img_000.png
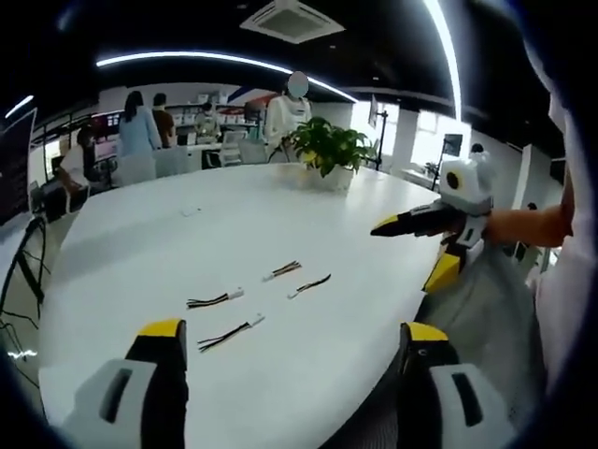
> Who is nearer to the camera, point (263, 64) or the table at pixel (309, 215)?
table at pixel (309, 215)
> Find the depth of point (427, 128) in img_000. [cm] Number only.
383.8
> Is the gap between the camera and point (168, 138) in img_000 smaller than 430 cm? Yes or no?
yes
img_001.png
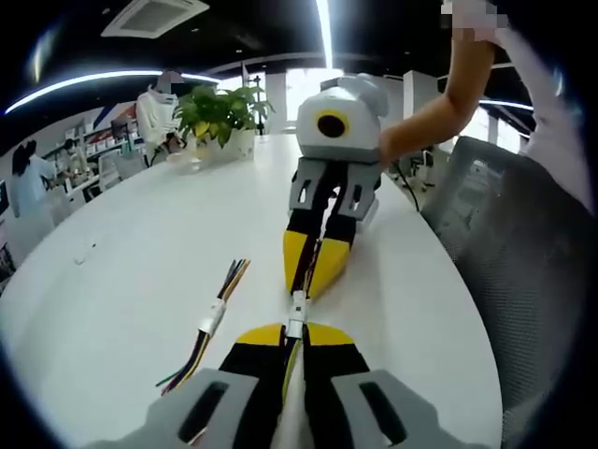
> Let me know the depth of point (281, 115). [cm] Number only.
461.7
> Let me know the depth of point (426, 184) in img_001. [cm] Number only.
284.8
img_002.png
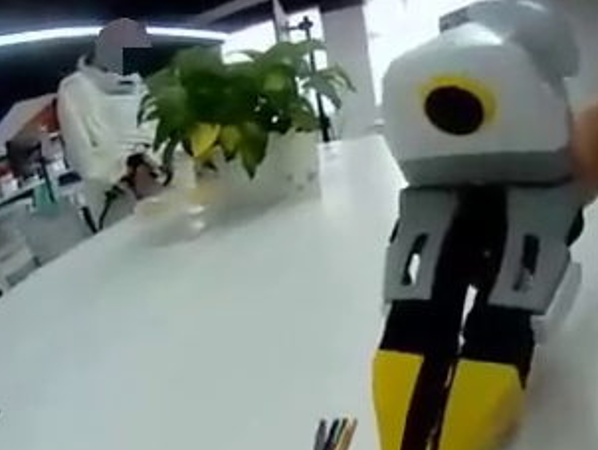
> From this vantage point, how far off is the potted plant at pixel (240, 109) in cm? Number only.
66.4
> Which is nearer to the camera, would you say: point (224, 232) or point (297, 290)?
point (297, 290)
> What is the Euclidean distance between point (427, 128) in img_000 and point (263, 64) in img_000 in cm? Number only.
452.2
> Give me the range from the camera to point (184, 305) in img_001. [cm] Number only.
15.5
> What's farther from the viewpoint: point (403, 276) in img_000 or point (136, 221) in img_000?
point (136, 221) in img_000
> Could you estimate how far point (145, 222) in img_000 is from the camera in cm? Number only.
44.1
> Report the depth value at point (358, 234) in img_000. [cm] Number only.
51.9
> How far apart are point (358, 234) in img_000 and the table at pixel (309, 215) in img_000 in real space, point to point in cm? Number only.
16.0
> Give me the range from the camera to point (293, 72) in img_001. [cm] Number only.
401.5
